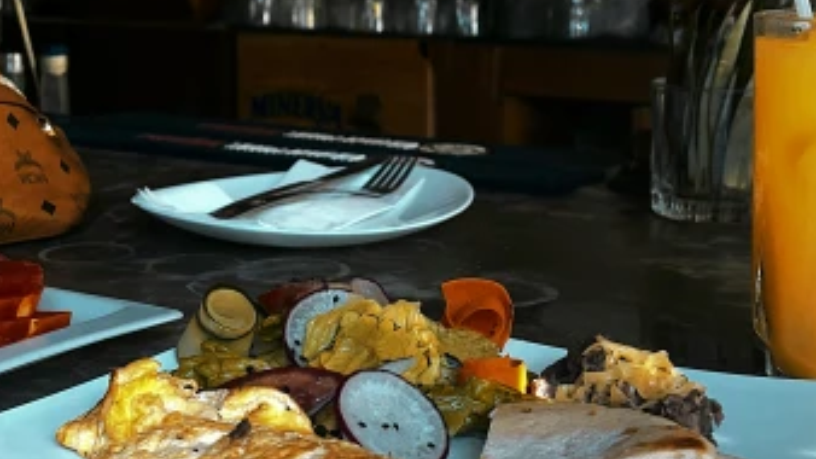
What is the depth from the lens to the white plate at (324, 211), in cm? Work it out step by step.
Edge pixels: (138, 209), (474, 192)
Actual size parallel to the image plane ≈ 33.4 cm
Size in pixels = sqrt((474 - 138)^2 + (209 - 192)^2) = 336 px
Focal length ≈ 1390 px
Depth = focal length * actual size / size in pixels = 1390 * 33.4 / 336 = 138.2 cm
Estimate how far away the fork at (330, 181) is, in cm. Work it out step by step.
Edge pixels: (212, 211), (405, 183)
Actual size parallel to the image plane ≈ 20.5 cm
Size in pixels = sqrt((405 - 212)^2 + (211 - 183)^2) = 195 px
Depth = focal length * actual size / size in pixels = 1390 * 20.5 / 195 = 146.1 cm
